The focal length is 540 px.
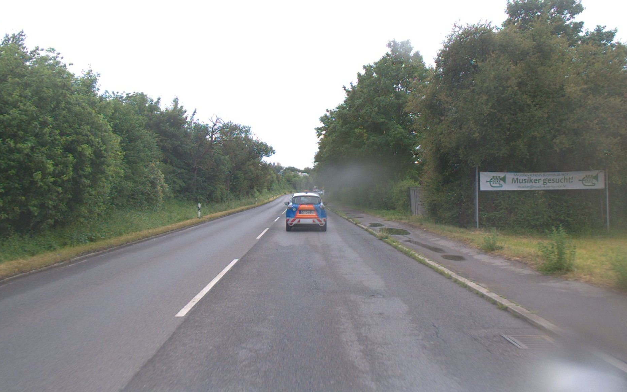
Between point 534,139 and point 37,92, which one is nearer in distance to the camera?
point 37,92

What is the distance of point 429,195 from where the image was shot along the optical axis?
80.1 ft

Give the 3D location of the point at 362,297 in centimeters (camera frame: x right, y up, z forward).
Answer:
(76, -151, 850)

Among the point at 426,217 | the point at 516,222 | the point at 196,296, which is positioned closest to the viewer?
the point at 196,296

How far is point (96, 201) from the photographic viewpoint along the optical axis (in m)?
19.1

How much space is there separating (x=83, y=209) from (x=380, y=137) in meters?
31.5

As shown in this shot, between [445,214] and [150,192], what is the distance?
22.1 m

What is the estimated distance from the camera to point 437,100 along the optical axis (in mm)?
23407

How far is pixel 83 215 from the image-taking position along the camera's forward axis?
60.5 ft

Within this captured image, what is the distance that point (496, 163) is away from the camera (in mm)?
21191

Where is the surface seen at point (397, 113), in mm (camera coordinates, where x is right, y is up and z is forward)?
(7297, 6787, 47130)

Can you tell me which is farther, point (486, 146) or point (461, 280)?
point (486, 146)

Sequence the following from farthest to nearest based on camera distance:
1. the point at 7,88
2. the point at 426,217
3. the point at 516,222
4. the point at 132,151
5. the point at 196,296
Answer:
the point at 132,151, the point at 426,217, the point at 516,222, the point at 7,88, the point at 196,296

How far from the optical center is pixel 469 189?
71.0 ft

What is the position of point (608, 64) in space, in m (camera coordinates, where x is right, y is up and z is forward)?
(11.31, 4.79, 20.77)

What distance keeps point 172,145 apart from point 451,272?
131 ft

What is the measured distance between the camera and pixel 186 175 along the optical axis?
1926 inches

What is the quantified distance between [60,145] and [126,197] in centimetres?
1603

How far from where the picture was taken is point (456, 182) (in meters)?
23.9

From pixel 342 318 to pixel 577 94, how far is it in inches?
615

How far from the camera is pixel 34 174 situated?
53.1 feet

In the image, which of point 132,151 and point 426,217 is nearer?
point 426,217

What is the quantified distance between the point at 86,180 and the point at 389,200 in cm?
2499
